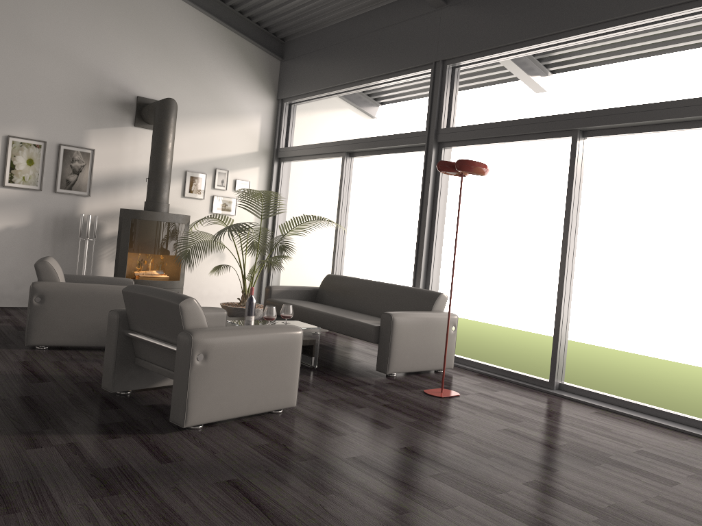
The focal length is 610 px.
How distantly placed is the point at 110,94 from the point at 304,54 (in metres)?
2.62

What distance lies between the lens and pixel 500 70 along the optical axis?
7.80 m

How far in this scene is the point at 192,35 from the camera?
804 cm

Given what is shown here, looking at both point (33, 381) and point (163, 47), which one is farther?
point (163, 47)

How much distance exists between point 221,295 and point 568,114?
5.31m

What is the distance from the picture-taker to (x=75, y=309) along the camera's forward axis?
4943 mm

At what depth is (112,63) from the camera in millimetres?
7440

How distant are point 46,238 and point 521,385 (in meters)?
5.50

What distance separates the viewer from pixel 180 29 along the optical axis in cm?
794

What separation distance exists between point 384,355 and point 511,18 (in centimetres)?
330

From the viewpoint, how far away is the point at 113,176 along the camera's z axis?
7524 mm

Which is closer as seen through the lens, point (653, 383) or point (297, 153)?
point (653, 383)

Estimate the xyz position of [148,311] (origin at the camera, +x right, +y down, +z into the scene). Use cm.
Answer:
(-119, 43, 358)

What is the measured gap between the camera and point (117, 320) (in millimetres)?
3745

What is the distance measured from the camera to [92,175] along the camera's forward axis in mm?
7340

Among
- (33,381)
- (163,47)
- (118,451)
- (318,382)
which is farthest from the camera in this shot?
(163,47)

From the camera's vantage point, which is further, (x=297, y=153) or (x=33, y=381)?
(x=297, y=153)

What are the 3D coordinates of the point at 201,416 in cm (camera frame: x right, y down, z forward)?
(-81, 96, 328)

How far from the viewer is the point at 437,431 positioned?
3681mm

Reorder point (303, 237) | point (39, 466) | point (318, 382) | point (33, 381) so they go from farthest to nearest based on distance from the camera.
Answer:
point (303, 237) → point (318, 382) → point (33, 381) → point (39, 466)

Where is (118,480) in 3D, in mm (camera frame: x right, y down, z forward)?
(-984, 1019, 2567)

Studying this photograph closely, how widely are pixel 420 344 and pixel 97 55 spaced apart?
17.2ft

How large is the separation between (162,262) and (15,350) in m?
2.89
